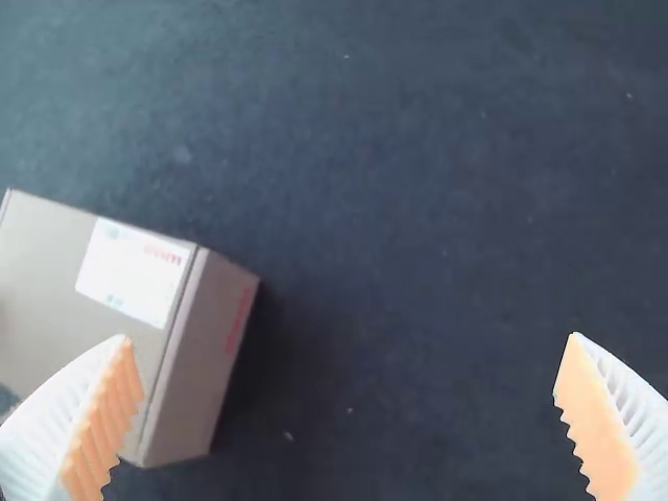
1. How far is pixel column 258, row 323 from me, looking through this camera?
Pixel column 258, row 323 sits about 37.6 cm away.
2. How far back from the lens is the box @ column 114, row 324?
Somewhere near 29.4 cm.
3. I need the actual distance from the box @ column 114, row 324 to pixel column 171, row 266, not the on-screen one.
Estimated: 4.7 cm.
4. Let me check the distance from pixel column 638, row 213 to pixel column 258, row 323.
Around 27.0 cm.
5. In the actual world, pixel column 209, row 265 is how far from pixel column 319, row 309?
Close to 9.3 cm.
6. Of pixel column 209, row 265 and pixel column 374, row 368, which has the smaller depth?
Pixel column 209, row 265 is closer.
